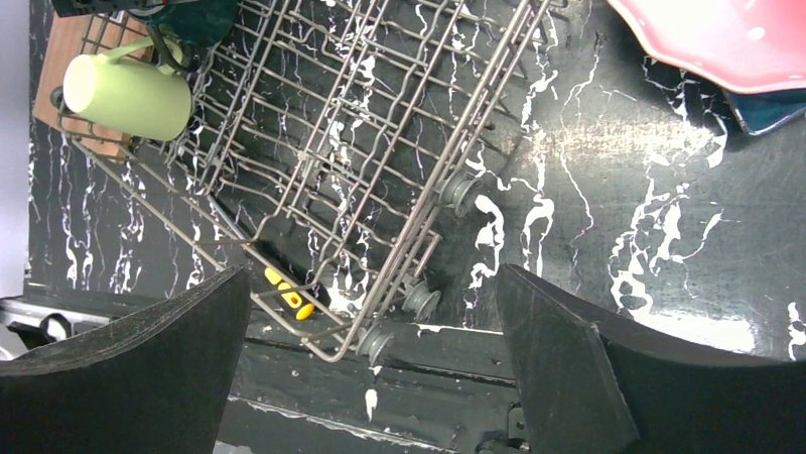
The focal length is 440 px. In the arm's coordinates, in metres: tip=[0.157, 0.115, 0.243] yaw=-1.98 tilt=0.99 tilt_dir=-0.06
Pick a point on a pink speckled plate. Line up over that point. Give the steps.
Pink speckled plate: at (715, 20)
Going straight down, the gripper lands at: (500, 244)
Gap right in the picture ≈ 0.140 m
Gap up in the picture ≈ 0.137 m
Picture right, in the arm's axes = (cos(yaw), sin(yaw)) = (cos(-1.98), sin(-1.98)) = (-0.398, -0.917)
Picture up, in the arm's axes = (-sin(yaw), cos(yaw)) = (0.917, -0.398)
Move = gap right × picture right + gap up × picture up = 0.140 × (-0.398, -0.917) + 0.137 × (0.917, -0.398) = (0.070, -0.183) m
Goal = tip + move = (0.157, 0.115) + (0.070, -0.183) = (0.227, -0.068) m
Length of the move = √(0.070² + (-0.183)²) = 0.196 m
Lined up before moving (within 0.02 m)? 0.196 ≥ 0.02, so no
